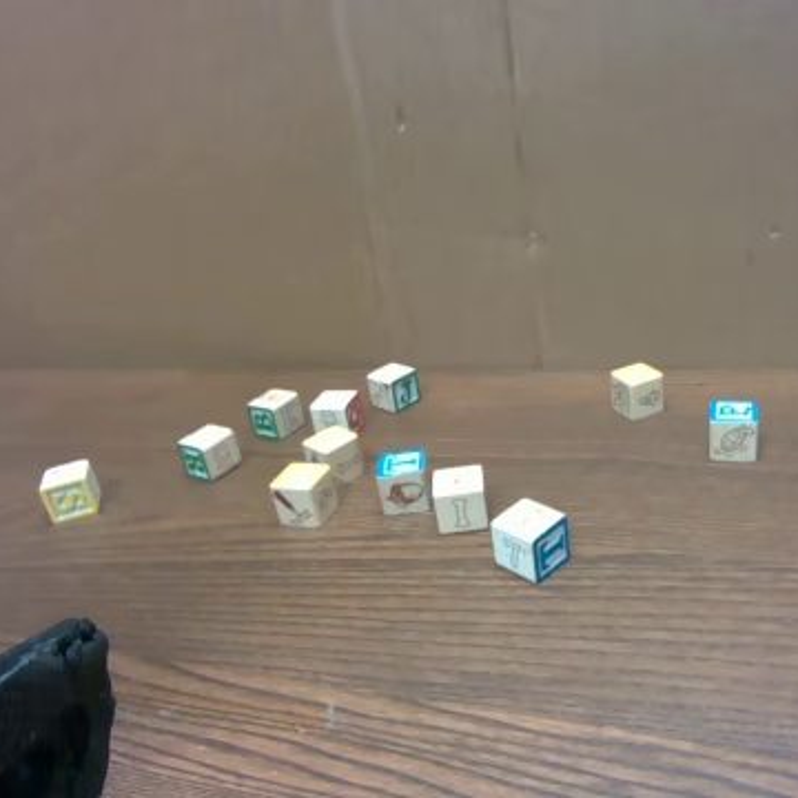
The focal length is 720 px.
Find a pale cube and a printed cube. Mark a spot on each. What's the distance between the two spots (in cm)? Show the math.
Pale cube: at (304, 486), depth ≈ 45.6 cm
Printed cube: at (530, 524), depth ≈ 39.0 cm
Offset in the image plane ≈ 14.0 cm
Depth offset = 45.6 − 39.0 = 6.6 cm
Distance = √(offset in the image plane² + depth offset²) = √(14.0² + 6.6²) = 15.5 cm
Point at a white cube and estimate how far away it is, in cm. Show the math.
Pixel: (457, 484)
Edges: (455, 469), (463, 530)
Apparent span = √((463 − 455)² + (530 − 469)²) = 62 px
True span ≈ 3.8 cm
Distance = focal length × true span ÷ apparent span = 720 × 3.8 ÷ 62 = 44.1 cm
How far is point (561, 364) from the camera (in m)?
0.650
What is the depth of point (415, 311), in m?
0.672
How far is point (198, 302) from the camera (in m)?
0.753
